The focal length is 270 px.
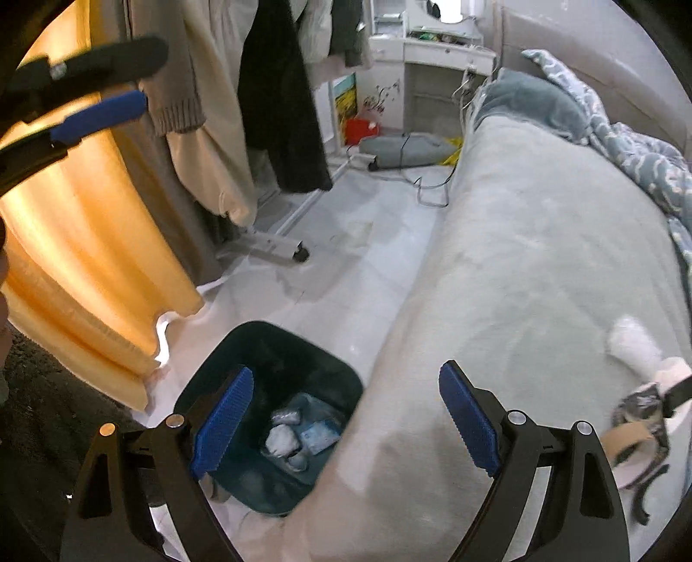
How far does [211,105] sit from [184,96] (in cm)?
10.3

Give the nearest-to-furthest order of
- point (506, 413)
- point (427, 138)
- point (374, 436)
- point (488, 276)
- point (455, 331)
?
point (506, 413)
point (374, 436)
point (455, 331)
point (488, 276)
point (427, 138)

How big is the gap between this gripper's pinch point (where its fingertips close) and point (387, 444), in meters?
0.060

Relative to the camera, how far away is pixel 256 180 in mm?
716

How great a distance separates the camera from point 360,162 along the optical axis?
3.884ft

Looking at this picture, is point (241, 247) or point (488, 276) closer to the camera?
point (488, 276)

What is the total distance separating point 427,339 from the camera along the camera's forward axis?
0.186 metres

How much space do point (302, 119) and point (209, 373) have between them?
47.7 cm

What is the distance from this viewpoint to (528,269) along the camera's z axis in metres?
0.193

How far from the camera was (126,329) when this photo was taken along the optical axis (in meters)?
0.519

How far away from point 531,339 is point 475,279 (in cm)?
7.1

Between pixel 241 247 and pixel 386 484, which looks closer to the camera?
pixel 386 484

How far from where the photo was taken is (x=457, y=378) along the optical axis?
0.310 ft

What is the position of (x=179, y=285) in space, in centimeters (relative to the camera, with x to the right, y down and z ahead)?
(-45.0, -1.4, 62.2)

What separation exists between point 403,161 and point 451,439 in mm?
1249

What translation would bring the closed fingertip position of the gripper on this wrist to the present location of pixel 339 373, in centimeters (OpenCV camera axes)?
(-0.8, 6.9, 20.0)

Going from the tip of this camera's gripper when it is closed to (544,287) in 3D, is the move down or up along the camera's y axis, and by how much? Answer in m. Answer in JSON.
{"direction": "up", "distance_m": 0.040}

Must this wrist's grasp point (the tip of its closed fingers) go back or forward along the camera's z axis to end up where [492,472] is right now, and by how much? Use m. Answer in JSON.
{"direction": "back", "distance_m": 0.075}

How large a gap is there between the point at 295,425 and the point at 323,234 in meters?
0.617

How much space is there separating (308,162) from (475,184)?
336 millimetres

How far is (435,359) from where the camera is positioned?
166 millimetres

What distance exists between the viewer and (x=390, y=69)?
3.486 ft

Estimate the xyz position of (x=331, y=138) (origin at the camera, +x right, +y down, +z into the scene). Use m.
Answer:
(-0.067, -0.776, 1.197)

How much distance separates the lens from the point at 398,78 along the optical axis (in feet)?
3.578

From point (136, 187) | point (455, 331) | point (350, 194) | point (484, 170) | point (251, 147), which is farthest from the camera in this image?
point (350, 194)

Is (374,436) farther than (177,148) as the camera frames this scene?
No

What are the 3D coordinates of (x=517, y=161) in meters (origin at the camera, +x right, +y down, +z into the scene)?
(0.288, -0.217, 0.338)
